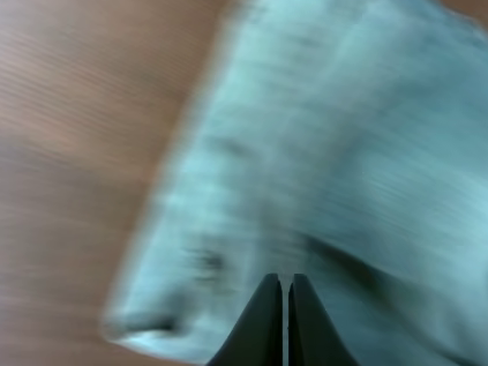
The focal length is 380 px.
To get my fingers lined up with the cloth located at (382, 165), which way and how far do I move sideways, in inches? right: 2.3
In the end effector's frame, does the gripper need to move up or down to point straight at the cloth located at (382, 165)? down
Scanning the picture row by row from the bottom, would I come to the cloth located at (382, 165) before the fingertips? no
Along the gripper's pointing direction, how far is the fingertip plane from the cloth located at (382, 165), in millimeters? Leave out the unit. 134
